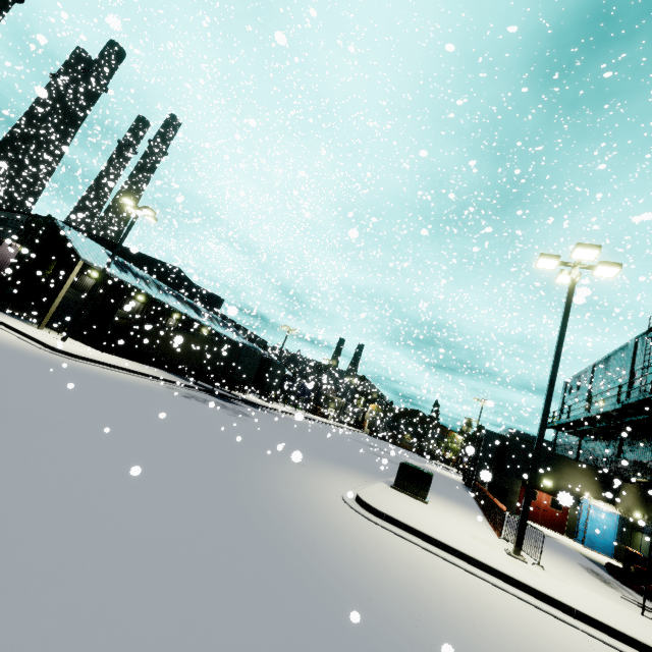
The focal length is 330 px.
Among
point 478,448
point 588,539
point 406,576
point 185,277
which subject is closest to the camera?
point 406,576

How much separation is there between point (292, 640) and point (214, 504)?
2981 mm

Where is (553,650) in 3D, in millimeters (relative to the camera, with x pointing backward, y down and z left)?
(-5281, 5256, -3689)

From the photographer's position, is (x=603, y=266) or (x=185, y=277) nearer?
(x=603, y=266)

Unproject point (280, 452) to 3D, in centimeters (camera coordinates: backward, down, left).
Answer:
(-1304, 507, 181)

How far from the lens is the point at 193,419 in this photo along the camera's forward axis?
1291cm

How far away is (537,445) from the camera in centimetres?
1027

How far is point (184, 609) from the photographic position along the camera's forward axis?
10.4 ft

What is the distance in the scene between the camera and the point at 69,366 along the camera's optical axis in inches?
552

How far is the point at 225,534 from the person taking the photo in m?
4.89

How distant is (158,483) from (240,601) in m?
3.02

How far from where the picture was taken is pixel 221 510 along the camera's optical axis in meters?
5.64

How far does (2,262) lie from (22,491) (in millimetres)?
33716

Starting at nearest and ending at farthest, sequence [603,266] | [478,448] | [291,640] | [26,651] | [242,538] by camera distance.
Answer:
[26,651]
[291,640]
[242,538]
[603,266]
[478,448]

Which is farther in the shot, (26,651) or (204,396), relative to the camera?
(204,396)

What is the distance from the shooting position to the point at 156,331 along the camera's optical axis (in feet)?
95.4

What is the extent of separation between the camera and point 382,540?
7355 millimetres

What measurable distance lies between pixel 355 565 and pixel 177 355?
25.4m

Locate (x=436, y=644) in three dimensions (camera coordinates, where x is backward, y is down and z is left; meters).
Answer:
(-4.18, 4.08, -1.42)

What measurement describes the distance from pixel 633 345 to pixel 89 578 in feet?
108

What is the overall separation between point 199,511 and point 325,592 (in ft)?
7.56

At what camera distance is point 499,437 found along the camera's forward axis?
2494cm

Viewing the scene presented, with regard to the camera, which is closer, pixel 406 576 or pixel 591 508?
pixel 406 576
